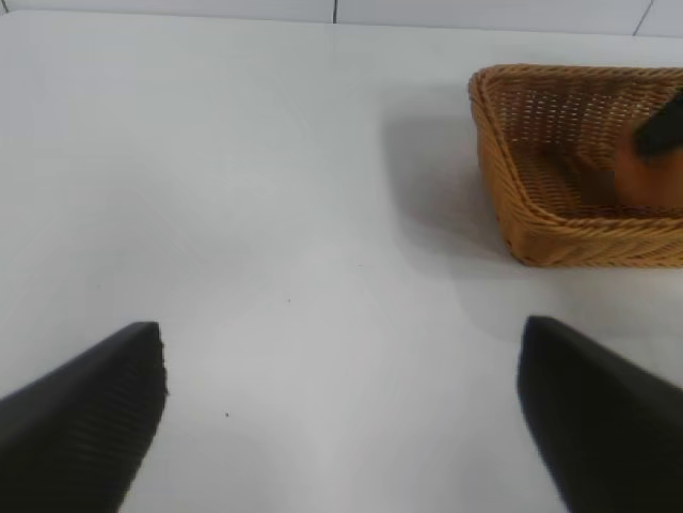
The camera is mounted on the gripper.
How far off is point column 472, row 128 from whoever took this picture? 58.2 cm.
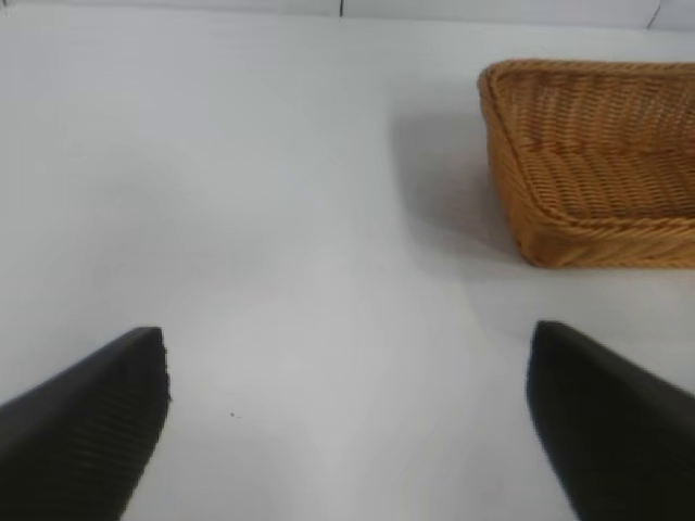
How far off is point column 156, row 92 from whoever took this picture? 56.2 cm.
